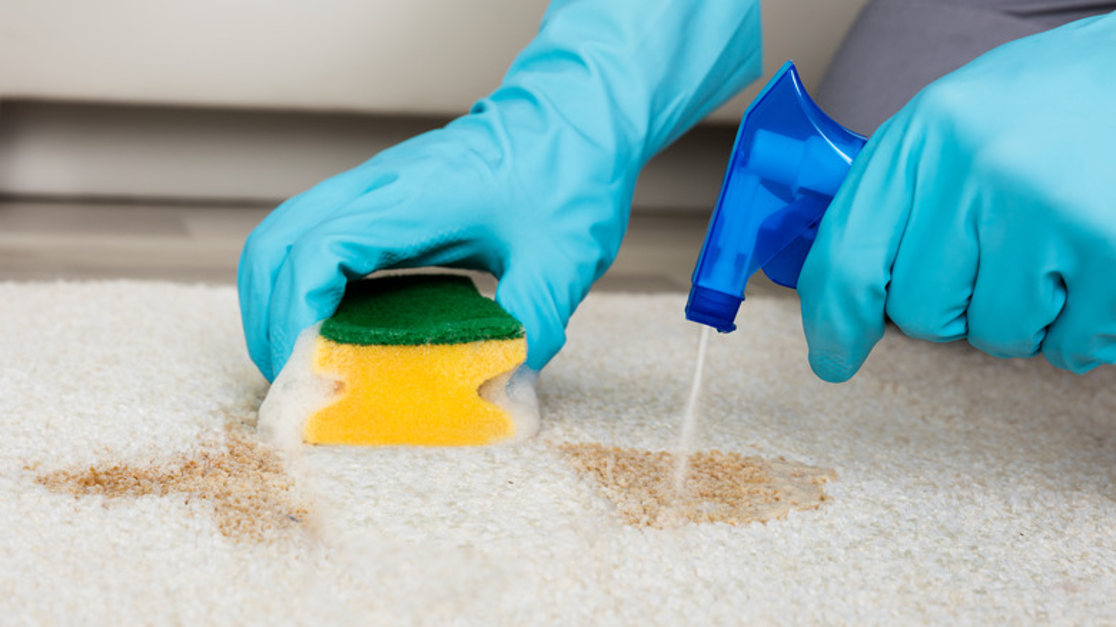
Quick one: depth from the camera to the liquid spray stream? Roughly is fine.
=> The depth is 52 centimeters.
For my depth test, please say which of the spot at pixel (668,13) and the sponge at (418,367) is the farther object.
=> It's the spot at pixel (668,13).
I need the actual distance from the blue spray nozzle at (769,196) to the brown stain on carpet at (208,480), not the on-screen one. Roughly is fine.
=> I'd say 19 centimeters.
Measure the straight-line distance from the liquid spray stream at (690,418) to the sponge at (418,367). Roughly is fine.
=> It's about 10 centimeters.
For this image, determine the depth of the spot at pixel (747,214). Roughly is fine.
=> Maybe 46 centimeters.
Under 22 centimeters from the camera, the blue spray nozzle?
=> no
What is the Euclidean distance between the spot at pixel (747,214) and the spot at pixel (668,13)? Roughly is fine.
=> roughly 14 centimeters
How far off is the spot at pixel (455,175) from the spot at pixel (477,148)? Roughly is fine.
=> My estimate is 2 centimeters.
